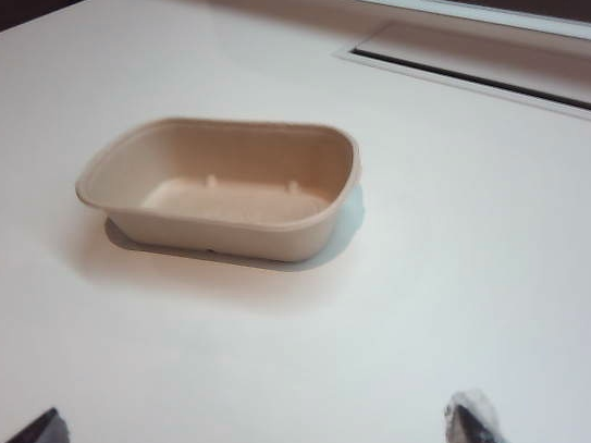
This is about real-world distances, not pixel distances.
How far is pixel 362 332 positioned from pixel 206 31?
1.786 feet

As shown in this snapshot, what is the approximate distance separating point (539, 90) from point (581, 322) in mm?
277

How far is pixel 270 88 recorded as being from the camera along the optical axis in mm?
535

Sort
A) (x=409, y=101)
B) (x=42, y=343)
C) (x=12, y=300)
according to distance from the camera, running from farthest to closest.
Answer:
1. (x=409, y=101)
2. (x=12, y=300)
3. (x=42, y=343)

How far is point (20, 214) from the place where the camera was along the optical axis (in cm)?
40.8

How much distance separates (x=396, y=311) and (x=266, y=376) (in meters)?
0.084

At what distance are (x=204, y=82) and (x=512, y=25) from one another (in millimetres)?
364

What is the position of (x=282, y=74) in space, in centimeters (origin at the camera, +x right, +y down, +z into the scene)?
(-1.5, -16.5, 55.8)

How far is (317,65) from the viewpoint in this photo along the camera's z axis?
565mm

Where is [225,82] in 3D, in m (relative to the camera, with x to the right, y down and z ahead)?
(-0.078, -0.156, 0.558)

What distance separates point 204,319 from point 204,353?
25mm

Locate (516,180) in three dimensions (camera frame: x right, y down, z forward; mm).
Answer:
(167, -31, 371)

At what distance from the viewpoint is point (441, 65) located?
20.84 inches

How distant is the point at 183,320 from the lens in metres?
0.303

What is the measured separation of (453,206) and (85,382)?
0.262m

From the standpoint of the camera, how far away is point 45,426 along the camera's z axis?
0.282 feet

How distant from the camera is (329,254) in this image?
33.2 centimetres

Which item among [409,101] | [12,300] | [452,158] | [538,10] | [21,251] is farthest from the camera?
[538,10]

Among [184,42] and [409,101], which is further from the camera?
[184,42]

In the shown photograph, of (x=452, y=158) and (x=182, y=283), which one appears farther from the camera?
(x=452, y=158)

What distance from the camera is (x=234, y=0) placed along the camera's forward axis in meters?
0.773

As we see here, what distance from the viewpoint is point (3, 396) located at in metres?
0.276

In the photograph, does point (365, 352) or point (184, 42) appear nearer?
point (365, 352)
